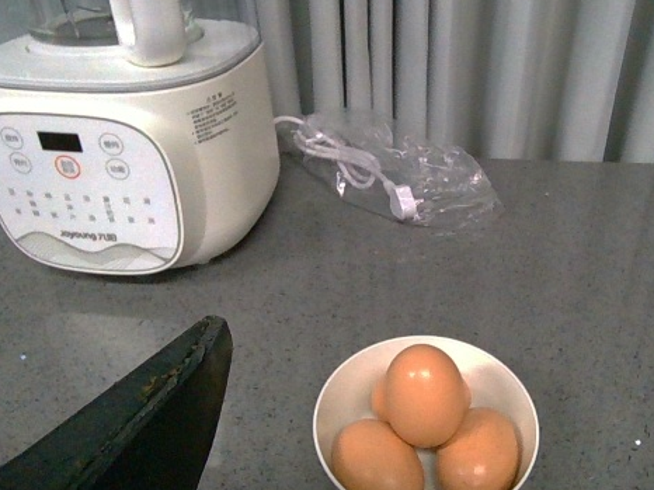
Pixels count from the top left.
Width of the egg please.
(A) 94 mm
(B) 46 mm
B
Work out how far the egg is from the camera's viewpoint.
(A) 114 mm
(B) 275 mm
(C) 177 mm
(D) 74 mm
B
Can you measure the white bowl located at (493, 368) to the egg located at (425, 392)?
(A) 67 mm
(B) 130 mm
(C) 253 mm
A
